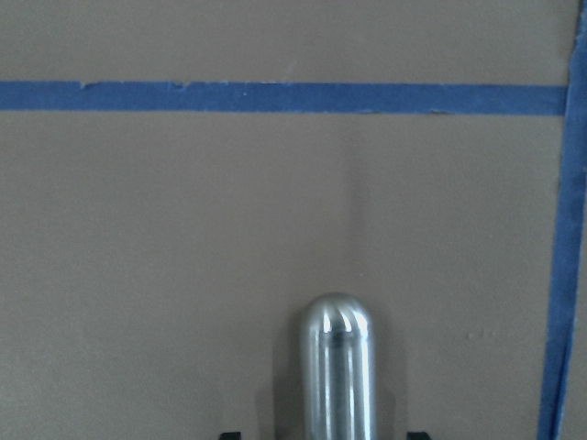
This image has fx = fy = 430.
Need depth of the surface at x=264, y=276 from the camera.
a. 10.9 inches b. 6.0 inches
b. 6.0 inches
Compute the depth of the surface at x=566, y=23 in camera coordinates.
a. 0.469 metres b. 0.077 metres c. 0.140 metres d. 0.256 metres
c. 0.140 metres
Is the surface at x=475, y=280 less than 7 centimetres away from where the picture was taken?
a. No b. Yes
a. No
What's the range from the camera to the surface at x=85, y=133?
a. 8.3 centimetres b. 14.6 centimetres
b. 14.6 centimetres
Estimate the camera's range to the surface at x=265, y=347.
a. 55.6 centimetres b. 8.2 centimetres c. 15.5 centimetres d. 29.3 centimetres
c. 15.5 centimetres
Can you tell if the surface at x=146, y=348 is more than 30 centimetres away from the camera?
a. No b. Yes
a. No
